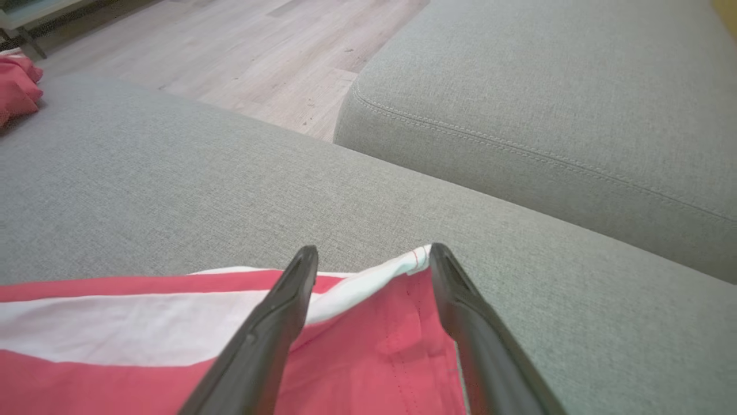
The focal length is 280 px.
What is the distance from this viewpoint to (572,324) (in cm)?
15.5

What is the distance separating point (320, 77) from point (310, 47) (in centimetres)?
25.0

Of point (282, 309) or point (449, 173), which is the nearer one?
point (282, 309)

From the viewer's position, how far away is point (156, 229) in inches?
7.59

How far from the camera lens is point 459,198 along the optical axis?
0.225 metres

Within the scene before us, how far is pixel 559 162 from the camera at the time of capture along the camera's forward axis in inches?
11.52

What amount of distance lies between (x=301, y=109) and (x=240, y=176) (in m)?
0.778

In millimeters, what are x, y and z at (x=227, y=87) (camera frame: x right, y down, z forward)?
(-505, -511, 1002)

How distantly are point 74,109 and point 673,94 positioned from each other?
68.6 cm

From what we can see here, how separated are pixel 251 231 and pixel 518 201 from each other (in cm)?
28.4

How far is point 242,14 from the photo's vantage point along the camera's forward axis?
1.384m

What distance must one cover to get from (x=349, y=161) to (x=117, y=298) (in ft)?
0.605

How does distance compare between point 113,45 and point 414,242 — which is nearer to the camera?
point 414,242

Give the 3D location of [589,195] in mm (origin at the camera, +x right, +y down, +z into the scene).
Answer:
(231, -36, 290)

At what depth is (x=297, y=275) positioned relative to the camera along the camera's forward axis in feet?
0.304

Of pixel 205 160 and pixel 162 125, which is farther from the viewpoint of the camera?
pixel 162 125

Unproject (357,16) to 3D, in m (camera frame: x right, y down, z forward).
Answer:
(-0.052, -1.015, 1.321)

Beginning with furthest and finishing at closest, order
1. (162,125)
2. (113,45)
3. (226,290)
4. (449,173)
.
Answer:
(113,45), (449,173), (162,125), (226,290)

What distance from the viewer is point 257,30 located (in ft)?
4.135

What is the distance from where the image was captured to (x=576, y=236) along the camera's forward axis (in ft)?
0.670

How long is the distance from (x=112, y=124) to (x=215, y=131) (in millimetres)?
112

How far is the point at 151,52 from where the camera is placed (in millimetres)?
1187

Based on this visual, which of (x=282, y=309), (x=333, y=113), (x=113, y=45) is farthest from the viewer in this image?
(x=113, y=45)
